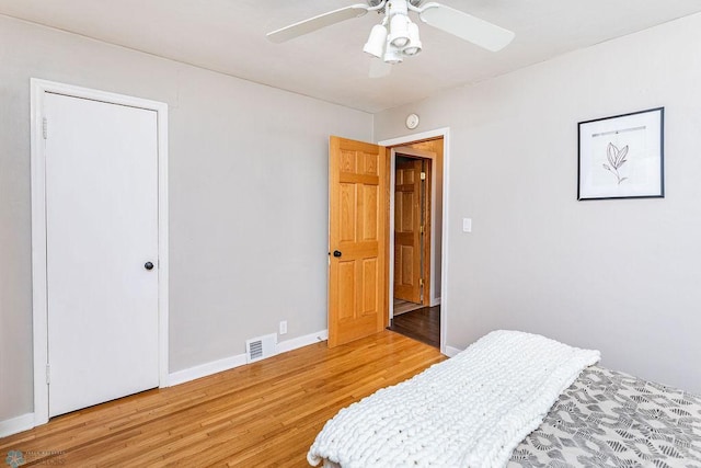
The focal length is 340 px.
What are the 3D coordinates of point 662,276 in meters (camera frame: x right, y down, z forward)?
(1.82, 0.25, 2.02)

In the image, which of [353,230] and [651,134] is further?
[353,230]

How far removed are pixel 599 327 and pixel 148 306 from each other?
312cm

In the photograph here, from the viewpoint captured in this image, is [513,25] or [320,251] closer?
[513,25]

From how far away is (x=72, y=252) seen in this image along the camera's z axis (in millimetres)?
2215

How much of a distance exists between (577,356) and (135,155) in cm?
291

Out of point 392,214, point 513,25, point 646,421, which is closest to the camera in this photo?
point 646,421

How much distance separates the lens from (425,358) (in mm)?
3090

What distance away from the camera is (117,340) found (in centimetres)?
239

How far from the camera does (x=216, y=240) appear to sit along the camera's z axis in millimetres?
2805

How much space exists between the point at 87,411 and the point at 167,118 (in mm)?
2062

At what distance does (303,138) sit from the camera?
3.30 m

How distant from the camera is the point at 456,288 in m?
3.10

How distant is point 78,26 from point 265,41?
1.11 metres

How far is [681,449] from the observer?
1.01m

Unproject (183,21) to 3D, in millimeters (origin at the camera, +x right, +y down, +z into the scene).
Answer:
(-976, -1242, 2016)

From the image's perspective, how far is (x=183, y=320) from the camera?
266 cm

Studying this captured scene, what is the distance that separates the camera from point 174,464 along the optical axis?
1.79m

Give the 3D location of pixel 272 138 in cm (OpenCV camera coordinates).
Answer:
(-70, -85, 308)

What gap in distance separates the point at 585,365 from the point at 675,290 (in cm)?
95

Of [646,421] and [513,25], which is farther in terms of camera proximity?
[513,25]

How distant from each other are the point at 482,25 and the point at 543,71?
4.52 feet

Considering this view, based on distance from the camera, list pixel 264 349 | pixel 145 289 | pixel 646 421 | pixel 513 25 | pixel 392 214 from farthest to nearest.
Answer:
1. pixel 392 214
2. pixel 264 349
3. pixel 145 289
4. pixel 513 25
5. pixel 646 421
